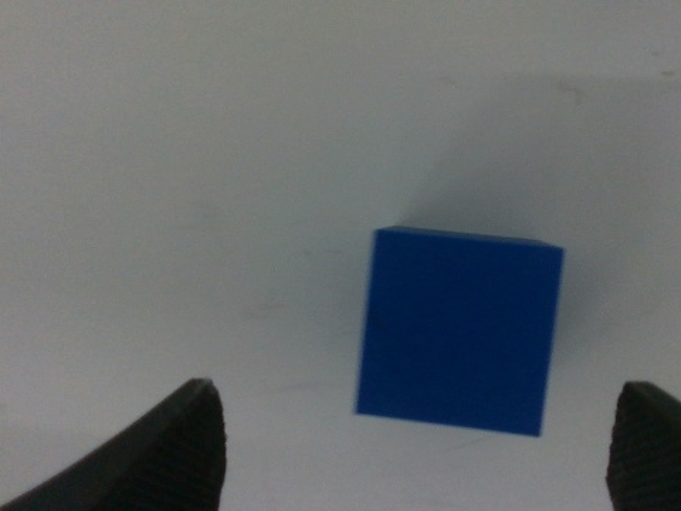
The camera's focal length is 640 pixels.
Am I right that the surface at column 561, row 486 is closer to the camera than the blue cube at column 460, row 330, or not?
Answer: no
how much further is the surface at column 26, row 41 than the surface at column 487, row 259 from the cam
Answer: approximately 7.4 centimeters
What's the depth of the surface at column 173, row 36 in this frame?
Answer: approximately 22.3 centimeters
Estimate how far from the lens the surface at column 214, row 217 is.
Answer: approximately 22.2 centimeters
